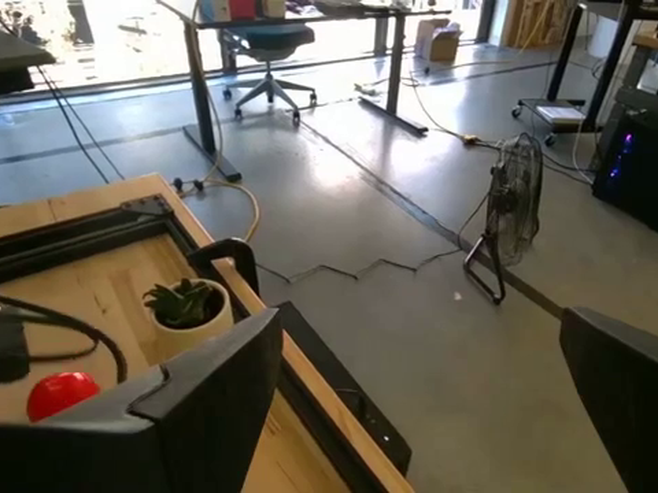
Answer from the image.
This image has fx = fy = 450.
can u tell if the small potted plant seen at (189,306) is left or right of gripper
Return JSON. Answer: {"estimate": "left"}
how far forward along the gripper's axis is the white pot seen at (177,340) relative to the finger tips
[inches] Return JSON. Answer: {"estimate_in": 10.6}
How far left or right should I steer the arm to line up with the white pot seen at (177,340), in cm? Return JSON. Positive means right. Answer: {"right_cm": -21.4}
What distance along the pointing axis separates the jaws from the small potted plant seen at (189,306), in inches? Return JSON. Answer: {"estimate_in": 11.6}
